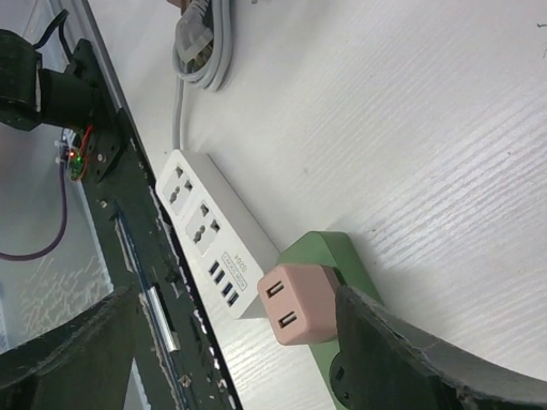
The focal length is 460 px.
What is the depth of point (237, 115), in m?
0.388
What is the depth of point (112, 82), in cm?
54.2
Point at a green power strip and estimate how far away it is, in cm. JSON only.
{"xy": [325, 248], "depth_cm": 28.3}
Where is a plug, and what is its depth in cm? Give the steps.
Position in the image: (297, 289)
Edges: (298, 264), (298, 344)
Span in pixels = 344 − 264 = 80 px
Real span ≈ 4.2 cm
Distance = focal length × real span ÷ span in pixels = 460 × 4.2 ÷ 80 = 24.1 cm
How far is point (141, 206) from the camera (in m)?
0.485
